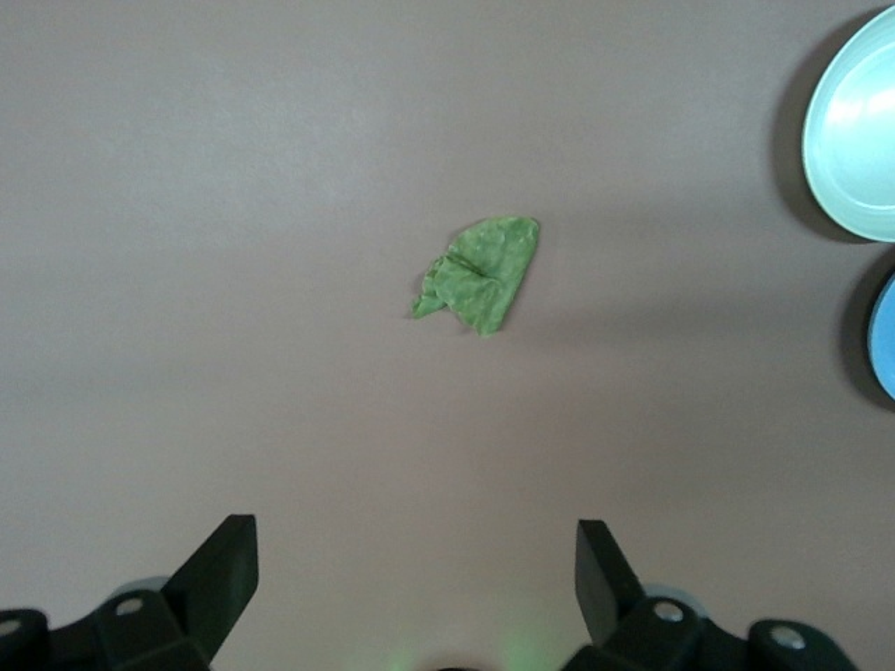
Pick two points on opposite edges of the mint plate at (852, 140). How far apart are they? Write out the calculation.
Physical span ~ 15.5 cm
Edge pixels: (848, 41), (848, 231)
Span in the image = 231 - 41 = 190 px
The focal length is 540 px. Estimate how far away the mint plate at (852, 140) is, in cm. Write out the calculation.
Distance from the camera = focal length * physical span / span in the image = 540 * 15.5 / 190 = 44.1 cm
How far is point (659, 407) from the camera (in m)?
0.557
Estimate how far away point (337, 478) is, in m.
0.589
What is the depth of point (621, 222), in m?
0.506
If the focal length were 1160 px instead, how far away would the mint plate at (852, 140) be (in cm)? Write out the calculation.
Distance from the camera = focal length * physical span / span in the image = 1160 * 15.5 / 190 = 94.6 cm
